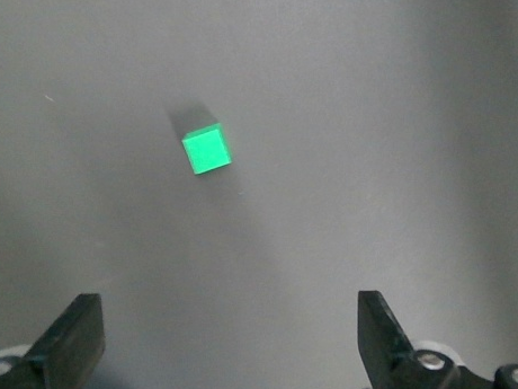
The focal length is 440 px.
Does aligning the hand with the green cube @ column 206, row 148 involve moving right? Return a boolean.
False
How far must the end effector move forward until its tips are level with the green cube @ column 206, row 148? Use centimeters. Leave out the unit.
25.1
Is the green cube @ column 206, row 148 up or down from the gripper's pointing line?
up
